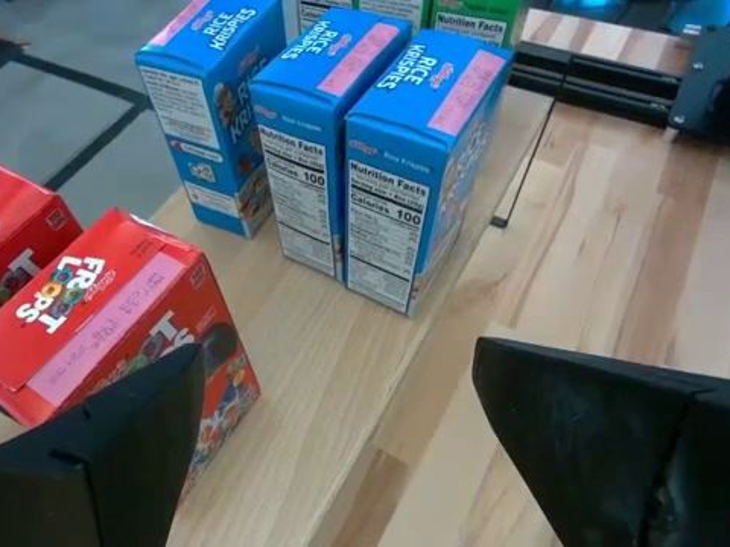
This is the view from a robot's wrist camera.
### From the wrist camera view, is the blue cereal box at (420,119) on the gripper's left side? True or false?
false

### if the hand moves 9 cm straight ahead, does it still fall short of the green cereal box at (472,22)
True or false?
true

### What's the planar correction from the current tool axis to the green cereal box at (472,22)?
8.3 cm right and 9.4 cm up should do it.

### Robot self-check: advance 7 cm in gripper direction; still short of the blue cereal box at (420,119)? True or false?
true

